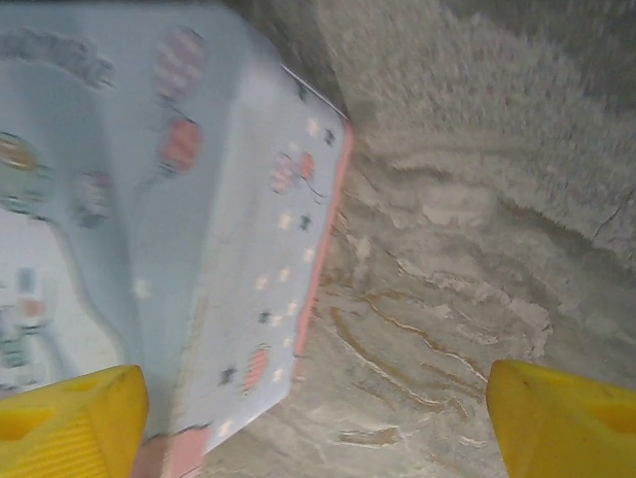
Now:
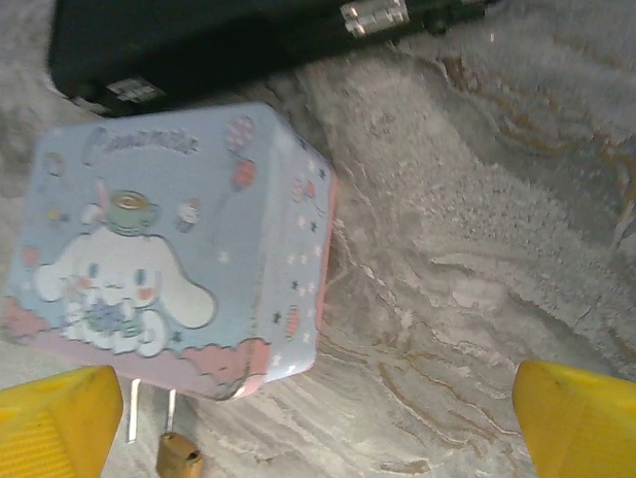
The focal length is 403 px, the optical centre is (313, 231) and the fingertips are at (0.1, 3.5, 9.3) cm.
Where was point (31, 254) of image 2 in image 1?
out of view
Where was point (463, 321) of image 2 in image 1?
[438, 245]
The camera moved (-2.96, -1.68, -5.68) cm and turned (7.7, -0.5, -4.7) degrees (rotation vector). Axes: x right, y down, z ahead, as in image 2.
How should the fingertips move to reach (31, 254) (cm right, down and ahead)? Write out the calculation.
In image 1: out of view, so can't triangulate
Estimated depth ≈ 23.0 cm
Right of the camera ≈ -16.3 cm
Down from the camera ≈ 1.4 cm
From the fingertips = (right, down, depth) - fingertips = (-16.3, 1.4, 23.0) - (0.1, 3.5, 9.3) = (-16.4, -2.1, 13.7) cm
Between the fingers? no
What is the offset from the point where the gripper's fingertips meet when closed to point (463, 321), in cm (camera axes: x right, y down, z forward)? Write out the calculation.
In image 1: (438, 245)
Lens distortion: small
Without the rotation = (438, 245) rotated by (-7.7, 0.5, 4.7) degrees = (440, 310)
Parallax in x = 440 - 463 = -23 px
Pixels from centre = 440 - 313 = 127 px
Depth = (focal length · move right - pixels from centre · move ahead) / parallax = (403 · (-2.96) - 127 · (-5.68)) / (-23) = (-1192.88 - (-721.36)) / (-23) = -471.52 / (-23) = 20.5 cm
Right of the camera = (x - centre x) · depth / focal length = (463 - 313) · 20.5 / 403 = 7.6 cm
Down from the camera = (y - centre y) · depth / focal length = (321 - 231) · 20.5 / 403 = 4.6 cm
From the fingertips = (right, down, depth) - fingertips = (7.6, 4.6, 20.5) - (0.1, 3.5, 9.3) = (7.5, 1.1, 11.2) cm
Between the fingers? no
